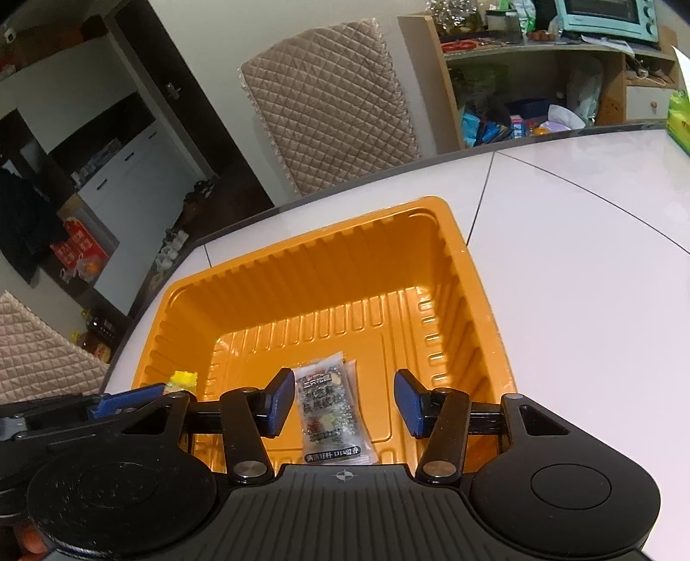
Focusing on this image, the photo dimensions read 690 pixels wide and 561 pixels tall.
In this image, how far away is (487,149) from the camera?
36.1 centimetres

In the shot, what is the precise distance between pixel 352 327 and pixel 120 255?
220.2cm

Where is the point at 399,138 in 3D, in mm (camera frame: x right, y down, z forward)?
(169, -489, 888)

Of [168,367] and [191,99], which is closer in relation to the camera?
[168,367]

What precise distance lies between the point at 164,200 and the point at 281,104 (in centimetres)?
195.7

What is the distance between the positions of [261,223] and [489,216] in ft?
0.985

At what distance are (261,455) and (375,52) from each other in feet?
3.151

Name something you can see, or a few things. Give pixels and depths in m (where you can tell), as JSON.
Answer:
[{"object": "yellow packet", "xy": [183, 380]}, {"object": "tray floor", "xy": [388, 311], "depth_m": 0.263}, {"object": "dark snack packet", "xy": [329, 409], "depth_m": 0.201}]

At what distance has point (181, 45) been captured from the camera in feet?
2.581

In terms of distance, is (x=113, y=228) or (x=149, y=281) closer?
(x=113, y=228)

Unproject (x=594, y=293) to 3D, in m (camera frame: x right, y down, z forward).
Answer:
(0.197, -0.004, 0.199)

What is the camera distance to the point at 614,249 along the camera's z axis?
21.0 centimetres

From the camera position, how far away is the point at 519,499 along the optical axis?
4.4 cm

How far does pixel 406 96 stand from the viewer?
99.3 cm

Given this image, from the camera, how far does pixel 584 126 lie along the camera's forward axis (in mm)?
659

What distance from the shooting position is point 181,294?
11.42 inches

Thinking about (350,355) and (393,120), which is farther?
(393,120)

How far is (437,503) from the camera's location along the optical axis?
4.7 cm
